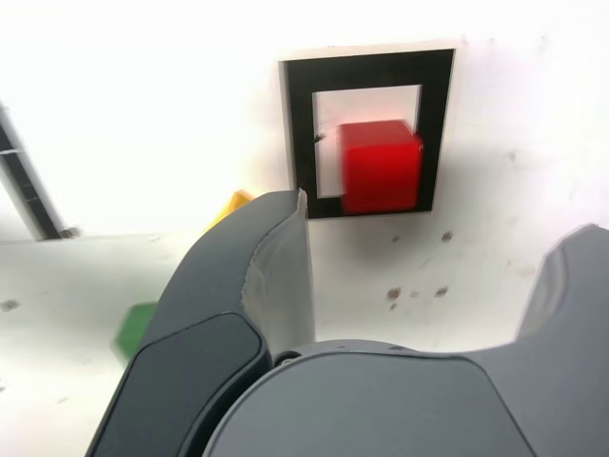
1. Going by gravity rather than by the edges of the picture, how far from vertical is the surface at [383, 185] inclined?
Around 88°.
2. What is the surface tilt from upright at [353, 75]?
Around 90°.
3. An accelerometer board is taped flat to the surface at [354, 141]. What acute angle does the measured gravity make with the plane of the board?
Around 1°.
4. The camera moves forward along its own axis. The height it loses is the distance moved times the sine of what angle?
Around 57°.
